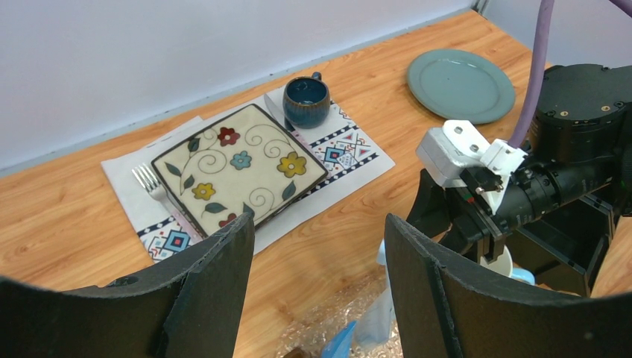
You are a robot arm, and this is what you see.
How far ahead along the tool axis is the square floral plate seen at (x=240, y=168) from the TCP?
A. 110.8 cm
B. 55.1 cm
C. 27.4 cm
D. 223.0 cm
C
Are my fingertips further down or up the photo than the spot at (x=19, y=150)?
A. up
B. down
B
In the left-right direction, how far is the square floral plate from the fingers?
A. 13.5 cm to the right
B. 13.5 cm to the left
B
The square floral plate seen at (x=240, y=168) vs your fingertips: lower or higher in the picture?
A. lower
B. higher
B
